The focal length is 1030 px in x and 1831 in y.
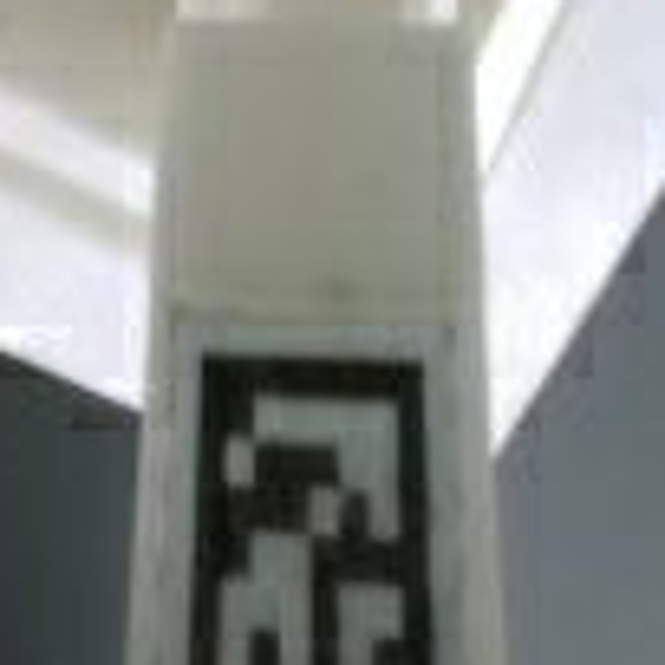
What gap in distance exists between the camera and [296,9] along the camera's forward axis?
11.6 cm

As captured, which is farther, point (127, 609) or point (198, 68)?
point (127, 609)

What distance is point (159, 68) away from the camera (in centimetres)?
14.7

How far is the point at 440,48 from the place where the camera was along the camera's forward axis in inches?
4.26

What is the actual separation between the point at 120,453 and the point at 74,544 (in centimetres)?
2.4

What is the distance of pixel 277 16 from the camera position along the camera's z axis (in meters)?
0.116

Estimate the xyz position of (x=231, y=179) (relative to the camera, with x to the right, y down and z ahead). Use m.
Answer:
(-0.010, -0.009, 0.101)

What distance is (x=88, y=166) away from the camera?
0.459ft

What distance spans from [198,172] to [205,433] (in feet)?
0.055

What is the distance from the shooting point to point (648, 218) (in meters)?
0.185

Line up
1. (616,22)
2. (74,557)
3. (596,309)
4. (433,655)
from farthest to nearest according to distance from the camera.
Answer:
1. (74,557)
2. (596,309)
3. (616,22)
4. (433,655)

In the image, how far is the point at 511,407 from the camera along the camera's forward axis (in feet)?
0.527

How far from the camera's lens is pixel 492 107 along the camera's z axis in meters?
0.133

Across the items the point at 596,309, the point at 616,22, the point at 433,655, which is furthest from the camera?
the point at 596,309

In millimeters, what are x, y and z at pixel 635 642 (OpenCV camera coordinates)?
(71, 41, 248)

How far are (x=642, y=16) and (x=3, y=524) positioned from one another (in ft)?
0.503

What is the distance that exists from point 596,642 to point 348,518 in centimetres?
17.1

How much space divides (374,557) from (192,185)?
28 mm

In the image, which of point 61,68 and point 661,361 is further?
point 661,361

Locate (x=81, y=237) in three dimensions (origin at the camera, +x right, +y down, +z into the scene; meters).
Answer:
(-0.035, -0.008, 0.144)

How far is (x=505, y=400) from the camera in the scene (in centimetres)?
16.0

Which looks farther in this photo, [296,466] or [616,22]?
[616,22]
